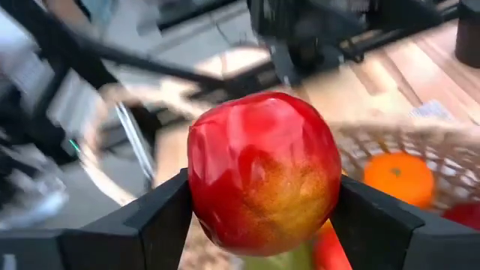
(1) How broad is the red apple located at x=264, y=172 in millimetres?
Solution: 55 millimeters
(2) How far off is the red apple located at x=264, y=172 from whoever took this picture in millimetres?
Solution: 78 millimeters
